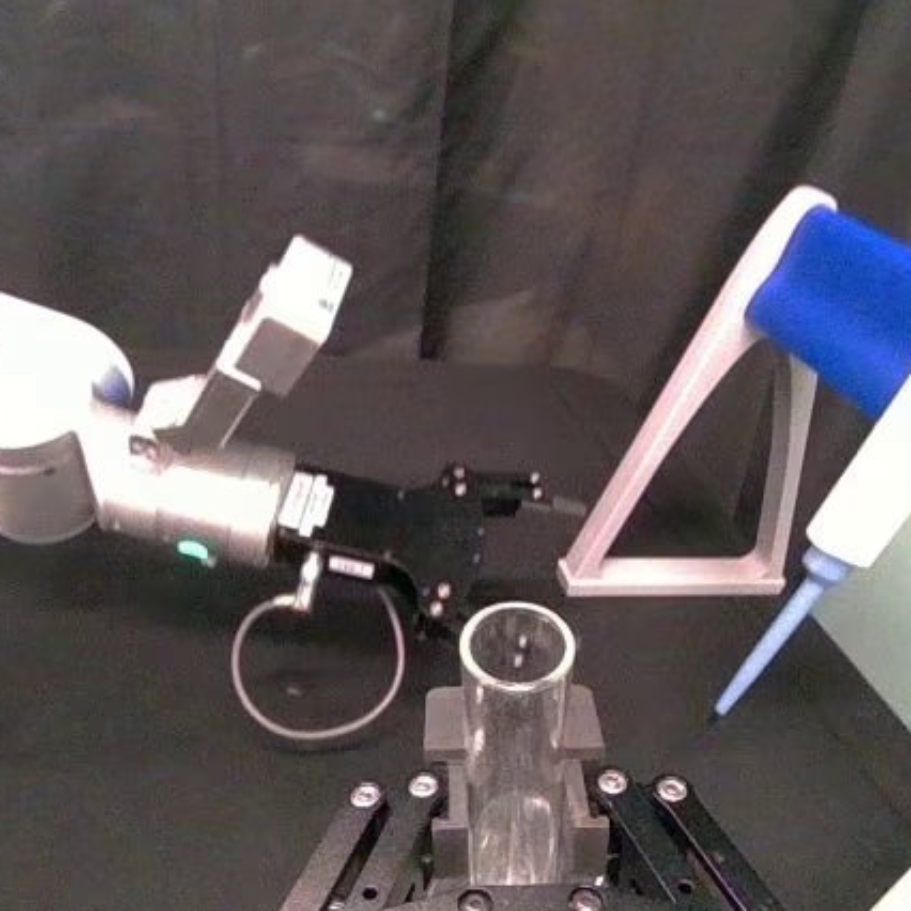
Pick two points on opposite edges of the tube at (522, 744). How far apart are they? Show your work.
True span ≈ 1.5 cm
Opposite edges: (467, 744), (561, 744)
Span in the image = 561 − 467 = 94 px
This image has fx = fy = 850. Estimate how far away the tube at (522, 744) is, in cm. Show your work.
Depth = focal length × true span / span in the image = 850 × 1.5 / 94 = 13.6 cm
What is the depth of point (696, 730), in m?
0.484
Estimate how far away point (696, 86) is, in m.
0.753
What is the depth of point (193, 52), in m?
0.666
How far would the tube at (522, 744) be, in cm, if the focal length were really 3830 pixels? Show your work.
Depth = focal length × true span / span in the image = 3830 × 1.5 / 94 = 61.1 cm
